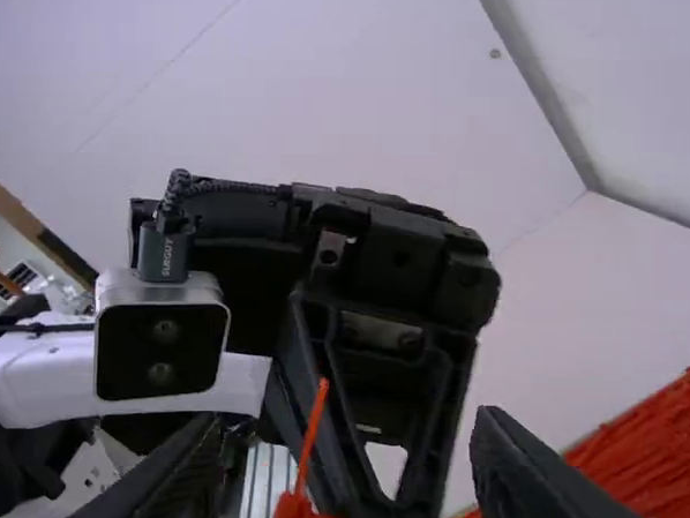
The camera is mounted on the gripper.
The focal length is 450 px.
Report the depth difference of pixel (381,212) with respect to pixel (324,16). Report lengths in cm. -52.8 cm.
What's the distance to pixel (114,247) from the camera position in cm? 78.1 cm.
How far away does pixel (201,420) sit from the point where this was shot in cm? 8.6 cm.
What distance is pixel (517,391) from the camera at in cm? 59.0 cm.
